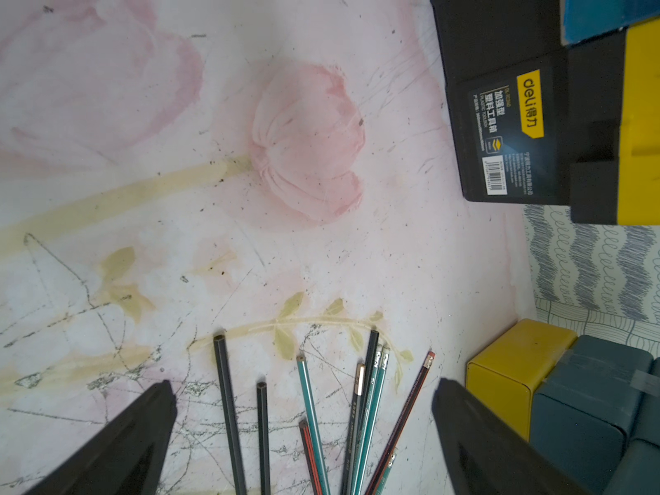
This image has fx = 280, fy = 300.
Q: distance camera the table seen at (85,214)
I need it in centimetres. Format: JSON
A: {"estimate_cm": 12.4}
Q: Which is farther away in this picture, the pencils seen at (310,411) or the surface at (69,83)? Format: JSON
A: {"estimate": "pencils seen at (310,411)"}
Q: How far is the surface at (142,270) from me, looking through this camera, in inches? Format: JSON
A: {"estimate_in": 5.6}
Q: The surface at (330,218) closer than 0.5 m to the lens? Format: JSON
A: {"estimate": true}
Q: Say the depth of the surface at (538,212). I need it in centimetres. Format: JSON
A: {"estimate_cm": 52.1}
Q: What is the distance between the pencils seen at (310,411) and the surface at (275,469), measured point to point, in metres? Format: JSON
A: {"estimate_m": 0.047}
